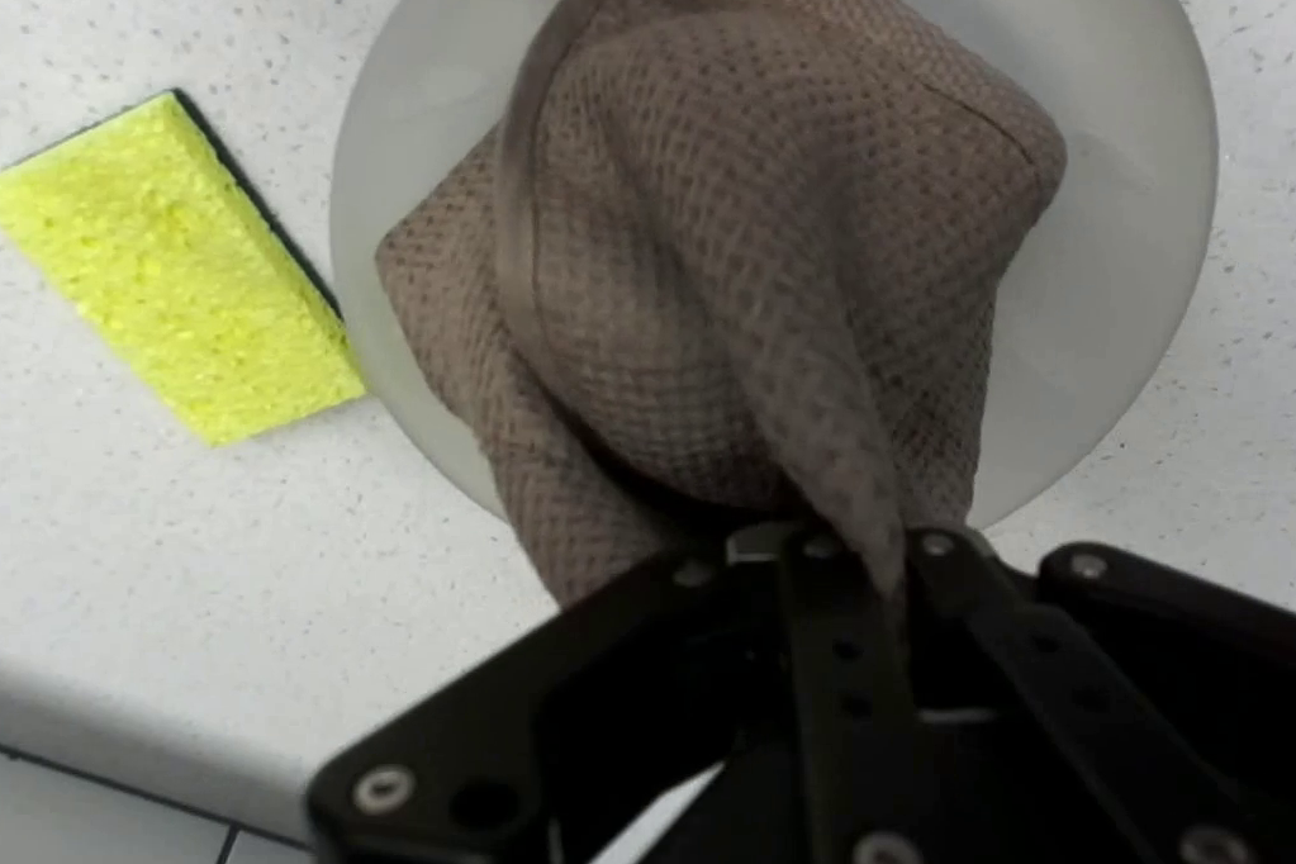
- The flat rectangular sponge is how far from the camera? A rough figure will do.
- about 0.30 m
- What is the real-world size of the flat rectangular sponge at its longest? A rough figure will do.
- about 0.11 m
